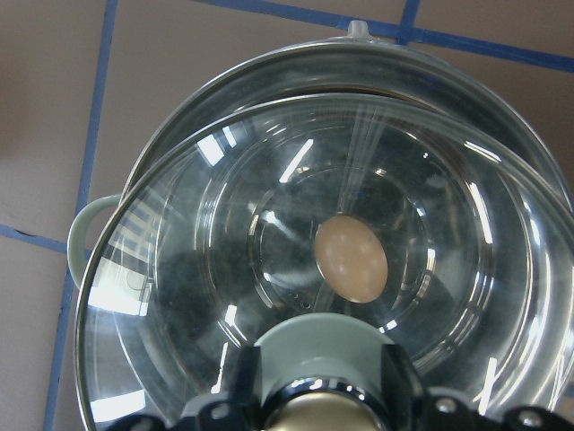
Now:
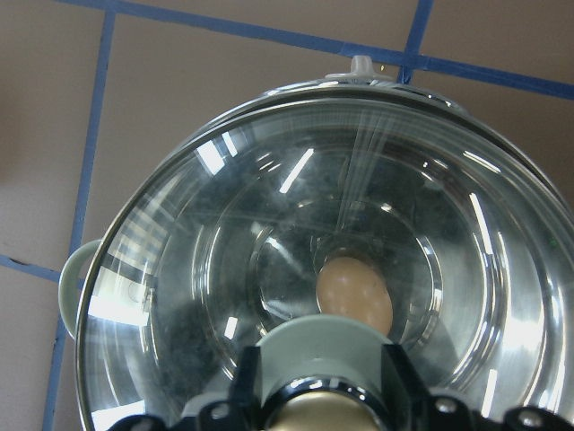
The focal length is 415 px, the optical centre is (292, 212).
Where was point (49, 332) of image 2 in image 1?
[55, 302]
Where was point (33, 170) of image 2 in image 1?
[39, 143]
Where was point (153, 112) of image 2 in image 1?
[156, 85]
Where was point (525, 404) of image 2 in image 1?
[511, 348]
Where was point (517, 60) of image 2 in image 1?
[508, 32]
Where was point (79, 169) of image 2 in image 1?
[83, 141]
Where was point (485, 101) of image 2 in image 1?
[478, 71]
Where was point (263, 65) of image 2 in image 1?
[263, 38]
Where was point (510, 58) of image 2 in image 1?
[502, 30]
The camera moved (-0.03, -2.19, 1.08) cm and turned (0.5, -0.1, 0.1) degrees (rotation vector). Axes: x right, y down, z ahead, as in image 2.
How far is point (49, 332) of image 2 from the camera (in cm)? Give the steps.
Match in image 1: (55, 302)
Lens distortion: small
With the camera's turn undone = (55, 302) rotated by (-0.5, 0.1, -0.1) degrees = (56, 306)
Shift in y = 306 - 332 = -26 px
Pixels from centre = 306 - 212 = 94 px
Depth = (focal length * move down - pixels from centre * move ahead) / shift = (415 * (-2.19) - 94 * 1.08) / (-26) = (-908.85 - 101.52) / (-26) = -1010.37 / (-26) = 38.9 cm
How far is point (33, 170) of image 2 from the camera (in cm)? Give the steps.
Match in image 1: (39, 143)
Lens distortion: small
With the camera's turn undone = (39, 143) rotated by (-0.5, 0.1, -0.1) degrees = (40, 147)
Shift in y = 147 - 170 = -23 px
Pixels from centre = 147 - 212 = -65 px
Depth = (focal length * move down - pixels from centre * move ahead) / shift = (415 * (-2.19) - (-65) * 1.08) / (-23) = (-908.85 - (-70.2)) / (-23) = -838.65 / (-23) = 36.5 cm
